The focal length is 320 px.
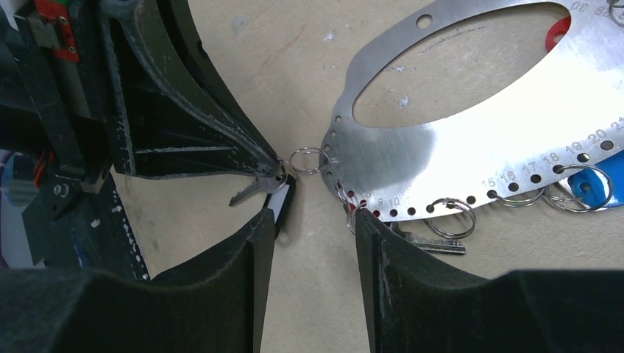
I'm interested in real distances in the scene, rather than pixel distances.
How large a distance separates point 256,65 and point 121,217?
0.581 feet

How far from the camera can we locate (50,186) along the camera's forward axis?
31.8 centimetres

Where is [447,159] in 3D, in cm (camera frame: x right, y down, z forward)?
(6.8, -1.2, 16.8)

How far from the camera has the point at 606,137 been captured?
5.48 inches

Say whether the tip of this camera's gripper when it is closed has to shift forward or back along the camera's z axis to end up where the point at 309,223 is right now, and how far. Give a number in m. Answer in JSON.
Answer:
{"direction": "forward", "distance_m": 0.049}

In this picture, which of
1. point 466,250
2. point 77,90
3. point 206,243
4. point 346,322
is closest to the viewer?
point 77,90

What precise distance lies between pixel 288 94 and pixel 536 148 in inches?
5.86

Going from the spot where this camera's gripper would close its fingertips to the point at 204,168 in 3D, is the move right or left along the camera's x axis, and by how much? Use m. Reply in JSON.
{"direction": "left", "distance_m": 0.064}

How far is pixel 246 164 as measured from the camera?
0.609 ft

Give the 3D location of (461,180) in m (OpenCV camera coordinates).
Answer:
(0.073, -0.001, 0.163)

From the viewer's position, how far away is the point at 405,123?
18.2 cm

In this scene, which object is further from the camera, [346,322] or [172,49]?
[346,322]

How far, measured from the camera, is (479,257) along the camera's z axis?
0.16m

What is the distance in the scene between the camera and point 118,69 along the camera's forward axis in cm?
11.6

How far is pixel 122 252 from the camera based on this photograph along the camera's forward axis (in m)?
0.27

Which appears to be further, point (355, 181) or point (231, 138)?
point (355, 181)

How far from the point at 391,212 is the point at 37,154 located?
36.3 cm

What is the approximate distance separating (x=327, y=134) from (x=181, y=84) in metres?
0.09

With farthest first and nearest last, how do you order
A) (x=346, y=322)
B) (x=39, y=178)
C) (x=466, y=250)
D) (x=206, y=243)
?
1. (x=39, y=178)
2. (x=206, y=243)
3. (x=346, y=322)
4. (x=466, y=250)

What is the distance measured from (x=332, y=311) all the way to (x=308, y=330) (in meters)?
0.02

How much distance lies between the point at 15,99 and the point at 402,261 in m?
0.16

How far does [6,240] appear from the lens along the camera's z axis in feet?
1.12

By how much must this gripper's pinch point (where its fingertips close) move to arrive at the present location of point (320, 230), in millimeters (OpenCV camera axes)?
(3, 14, 45)

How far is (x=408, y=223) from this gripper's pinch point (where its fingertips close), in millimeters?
56

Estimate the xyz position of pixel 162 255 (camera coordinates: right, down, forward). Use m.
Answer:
(-0.123, 0.058, 0.251)

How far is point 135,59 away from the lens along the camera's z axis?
12.5cm

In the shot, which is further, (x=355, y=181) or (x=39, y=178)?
(x=39, y=178)
